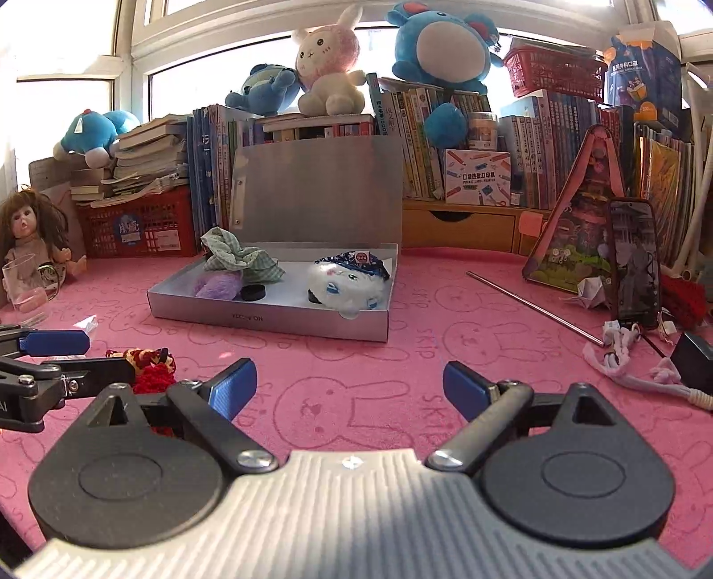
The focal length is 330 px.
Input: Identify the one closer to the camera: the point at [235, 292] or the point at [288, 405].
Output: The point at [288, 405]
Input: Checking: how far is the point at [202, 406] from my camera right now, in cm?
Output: 7.4 cm
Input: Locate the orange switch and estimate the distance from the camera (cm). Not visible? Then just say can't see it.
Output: can't see it
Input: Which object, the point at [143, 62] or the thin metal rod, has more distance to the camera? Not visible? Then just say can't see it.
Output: The point at [143, 62]
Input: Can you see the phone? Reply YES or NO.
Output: YES
